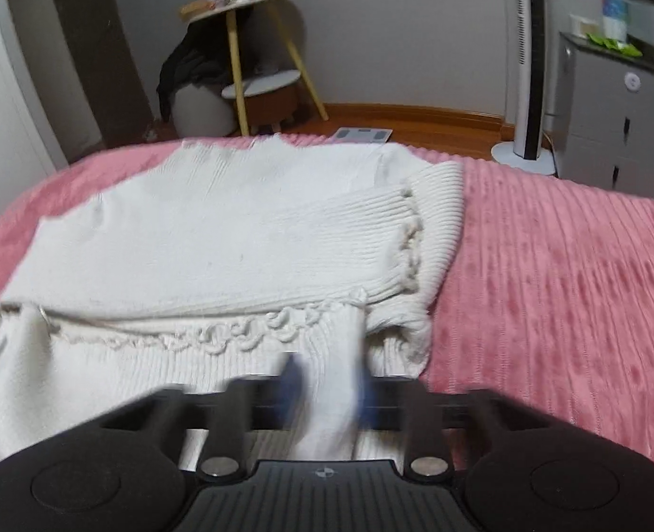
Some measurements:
Seen from the camera, the folded white ribbed knit garment seen at 225,243 lies at a depth of 23.5 cm.
The Euclidean distance from the folded white ribbed knit garment seen at 225,243 to point 603,235 measures 27.3 cm.
The depth of point 175,398 is 8.0 cm.
The distance from the camera to point 369,104 is 164.2 cm.
From the viewpoint of this photo, point 165,116 is 168.7 cm away.
